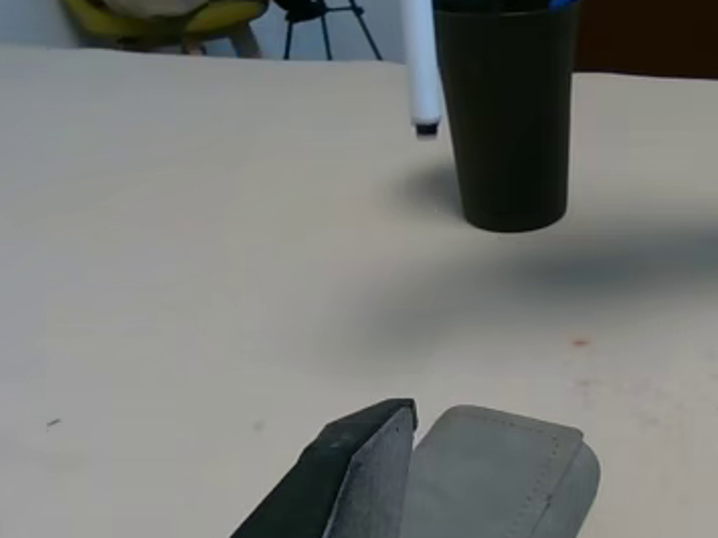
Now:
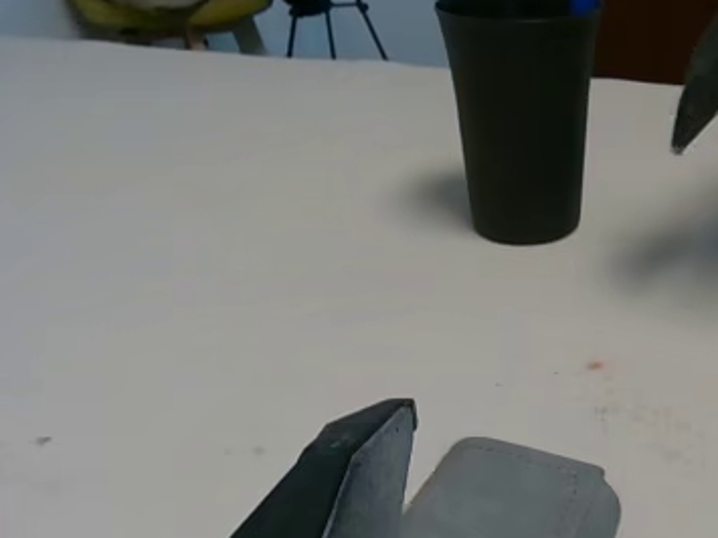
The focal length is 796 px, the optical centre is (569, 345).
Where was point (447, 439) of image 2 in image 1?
[437, 410]
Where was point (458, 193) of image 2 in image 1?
[449, 185]
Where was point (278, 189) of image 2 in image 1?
[274, 185]
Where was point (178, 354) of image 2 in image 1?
[181, 341]
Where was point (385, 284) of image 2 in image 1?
[378, 271]
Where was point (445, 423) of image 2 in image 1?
[436, 398]
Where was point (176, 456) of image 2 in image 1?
[181, 433]
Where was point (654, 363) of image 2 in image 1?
[636, 339]
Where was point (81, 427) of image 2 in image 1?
[90, 410]
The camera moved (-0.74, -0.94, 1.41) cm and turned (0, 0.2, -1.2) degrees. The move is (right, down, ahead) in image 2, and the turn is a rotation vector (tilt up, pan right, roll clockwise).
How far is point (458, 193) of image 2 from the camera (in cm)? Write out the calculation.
In image 1: (449, 185)
Lens distortion: small
With the camera's turn undone = (449, 185) rotated by (0, -0.2, 1.2) degrees = (450, 182)
Shift in y = 182 - 193 = -11 px
Pixels from centre = 182 - 345 = -163 px
Depth = (focal length · move down - pixels from centre · move ahead) / shift = (796 · (-0.94) - (-163) · 1.41) / (-11) = (-748.24 - (-229.83)) / (-11) = -518.41 / (-11) = 47.1 cm
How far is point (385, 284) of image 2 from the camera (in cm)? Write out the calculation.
In image 1: (378, 271)
Lens distortion: small
With the camera's turn undone = (378, 271) rotated by (0, -0.2, 1.2) degrees = (377, 267)
Shift in y = 267 - 284 = -17 px
Pixels from centre = 267 - 345 = -78 px
Depth = (focal length · move down - pixels from centre · move ahead) / shift = (796 · (-0.94) - (-78) · 1.41) / (-17) = (-748.24 - (-109.98)) / (-17) = -638.26 / (-17) = 37.5 cm
